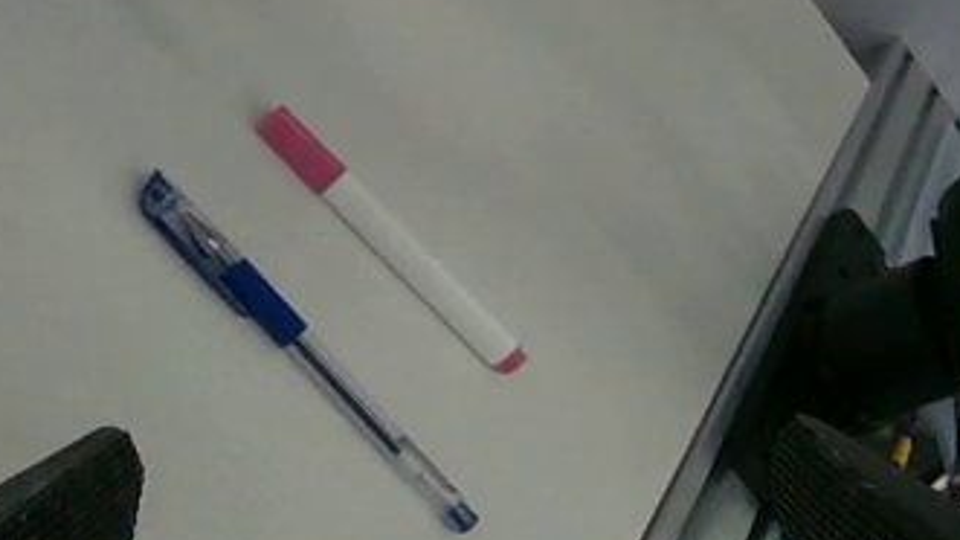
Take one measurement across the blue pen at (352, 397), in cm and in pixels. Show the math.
Physical size: about 14.9 cm
Endpoints: (142, 186), (476, 521)
Size in pixels = sqrt((476 - 142)^2 + (521 - 186)^2) = 473 px
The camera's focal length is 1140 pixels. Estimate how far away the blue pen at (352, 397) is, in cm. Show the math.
Depth = focal length * physical size / size in pixels = 1140 * 14.9 / 473 = 35.9 cm
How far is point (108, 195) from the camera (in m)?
0.333
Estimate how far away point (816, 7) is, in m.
0.687
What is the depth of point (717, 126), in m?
0.563
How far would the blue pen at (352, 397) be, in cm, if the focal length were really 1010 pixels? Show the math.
Depth = focal length * physical size / size in pixels = 1010 * 14.9 / 473 = 31.8 cm
